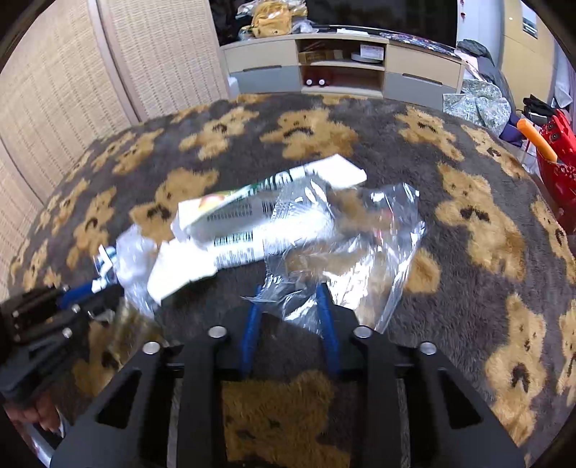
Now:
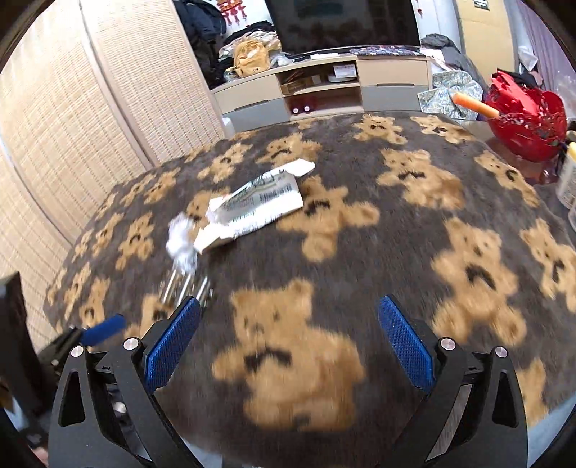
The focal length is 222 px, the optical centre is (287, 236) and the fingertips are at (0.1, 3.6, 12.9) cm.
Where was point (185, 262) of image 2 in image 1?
[140, 298]
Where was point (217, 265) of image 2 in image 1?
[186, 312]
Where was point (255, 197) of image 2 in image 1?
[254, 205]
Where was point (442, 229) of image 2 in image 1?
[504, 313]
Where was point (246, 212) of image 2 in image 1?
[238, 231]
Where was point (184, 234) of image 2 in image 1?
[138, 258]
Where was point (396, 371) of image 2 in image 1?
out of view
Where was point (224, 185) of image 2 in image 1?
[211, 167]
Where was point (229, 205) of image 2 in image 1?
[212, 214]
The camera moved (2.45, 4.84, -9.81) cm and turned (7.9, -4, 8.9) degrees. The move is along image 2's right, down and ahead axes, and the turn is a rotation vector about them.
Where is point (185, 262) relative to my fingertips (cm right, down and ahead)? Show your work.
Match in image 1: (140, 298)
Lens distortion: too large to triangulate
Depth: about 22.4 cm
Right of the camera: about -11.2 cm
Down from the camera: about 2.8 cm
Offset = (right, down, depth) - fingertips = (-11.2, 2.8, 22.4) - (0.1, 3.6, 12.9) = (-11.3, -0.8, 9.5) cm
Between the fingers? no
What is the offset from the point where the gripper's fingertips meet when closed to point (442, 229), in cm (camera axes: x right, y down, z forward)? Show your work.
Match in image 1: (504, 313)
Lens distortion: too large to triangulate
Depth: about 17.6 cm
Right of the camera: about 15.0 cm
Down from the camera: about -0.7 cm
Offset = (right, down, depth) - fingertips = (15.0, -0.7, 17.6) - (0.1, 3.6, 12.9) = (14.9, -4.3, 4.7) cm
Between the fingers? no
